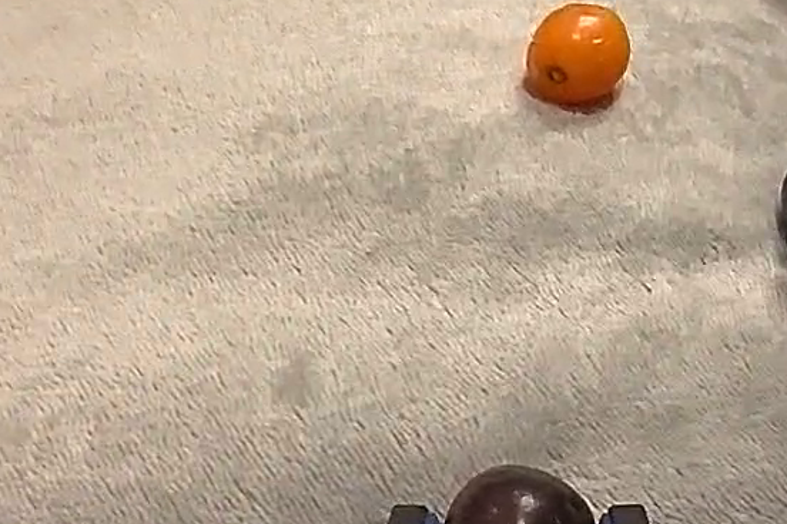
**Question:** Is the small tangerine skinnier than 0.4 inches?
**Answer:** Nope

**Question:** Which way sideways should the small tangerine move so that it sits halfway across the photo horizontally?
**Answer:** Left

